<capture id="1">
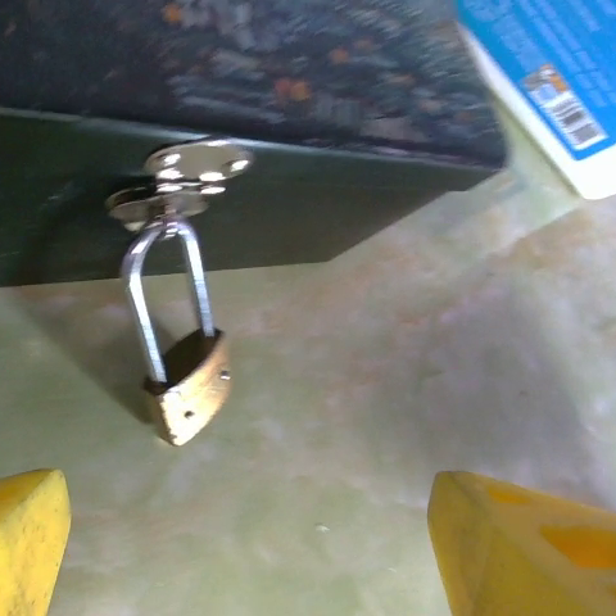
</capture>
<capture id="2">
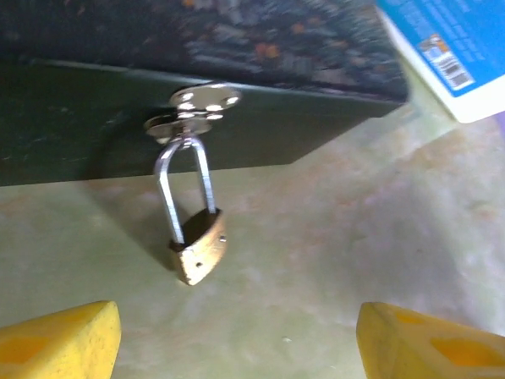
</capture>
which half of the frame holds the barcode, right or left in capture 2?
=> right
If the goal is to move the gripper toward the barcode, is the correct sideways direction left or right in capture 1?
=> right
